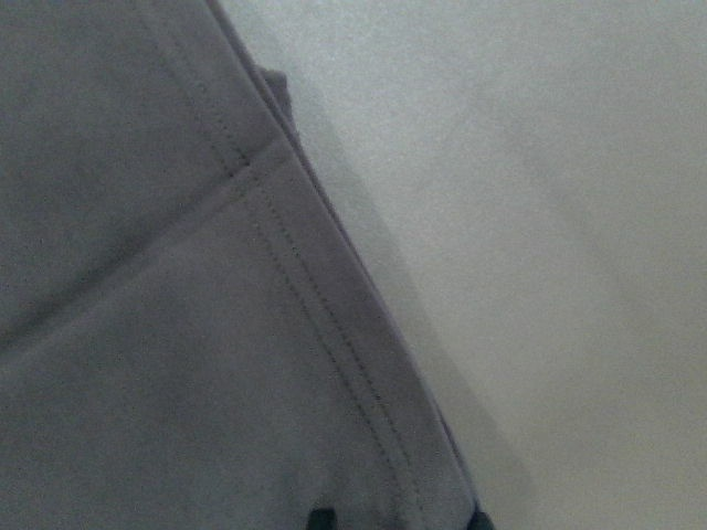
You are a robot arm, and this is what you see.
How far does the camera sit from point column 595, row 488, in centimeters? 14.7 cm.
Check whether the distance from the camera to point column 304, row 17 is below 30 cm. Yes.
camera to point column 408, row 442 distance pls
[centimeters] 14.4 cm.
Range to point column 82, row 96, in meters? 0.158 m.
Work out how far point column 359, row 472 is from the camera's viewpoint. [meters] 0.144 m.
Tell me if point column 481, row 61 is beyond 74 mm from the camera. Yes.
